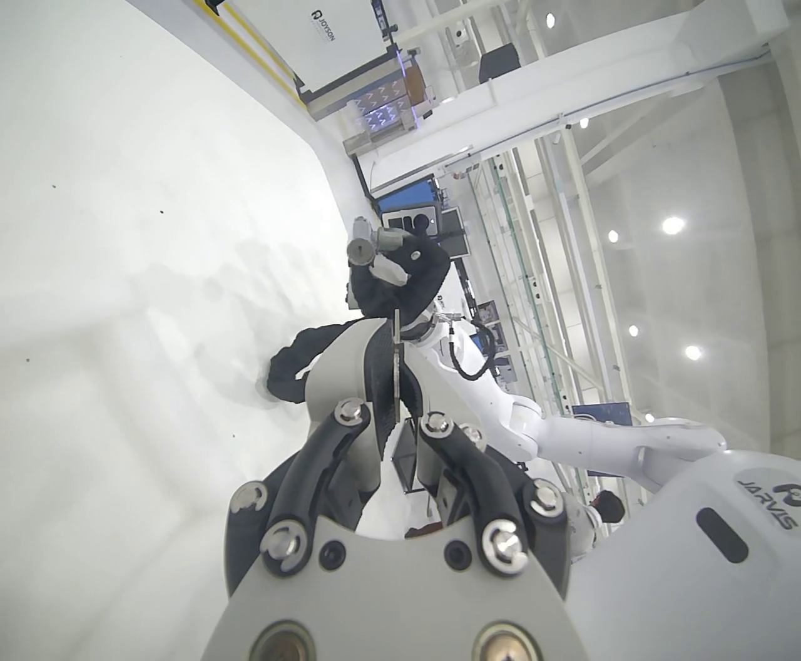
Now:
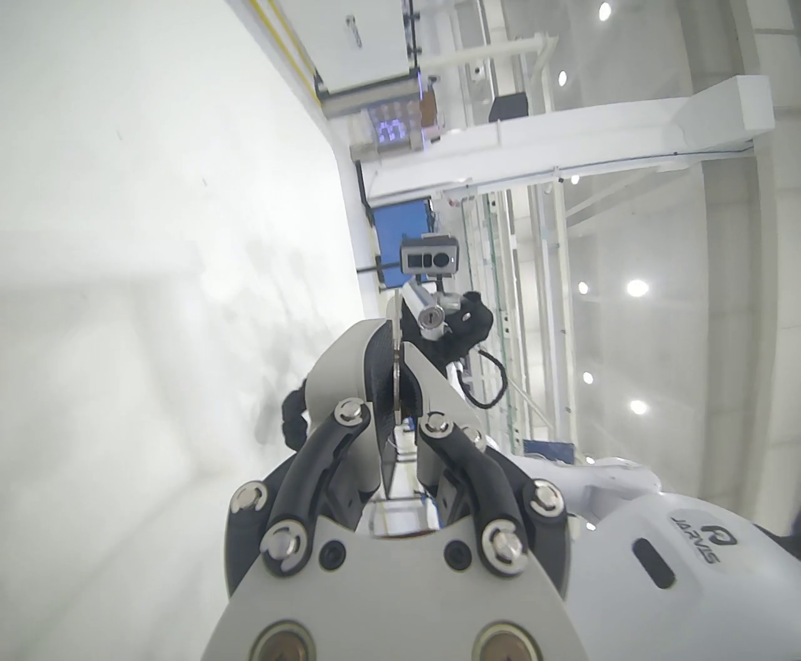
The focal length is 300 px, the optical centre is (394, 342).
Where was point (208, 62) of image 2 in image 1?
[146, 87]
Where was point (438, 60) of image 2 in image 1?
[415, 32]
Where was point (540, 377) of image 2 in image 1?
[582, 337]
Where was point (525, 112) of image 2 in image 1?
[517, 64]
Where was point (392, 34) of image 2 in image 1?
[362, 18]
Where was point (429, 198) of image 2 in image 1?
[432, 176]
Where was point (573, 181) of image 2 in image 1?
[582, 125]
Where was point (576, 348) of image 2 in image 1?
[615, 302]
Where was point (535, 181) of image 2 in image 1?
[541, 133]
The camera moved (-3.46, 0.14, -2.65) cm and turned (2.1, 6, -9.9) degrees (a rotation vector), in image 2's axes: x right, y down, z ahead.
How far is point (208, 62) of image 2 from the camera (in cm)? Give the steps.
In image 1: (146, 87)
Lens distortion: too large to triangulate
Estimated depth ≈ 26.8 cm
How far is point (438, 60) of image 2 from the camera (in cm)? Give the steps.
In image 1: (415, 32)
Lens distortion: too large to triangulate
Estimated depth ≈ 382.2 cm
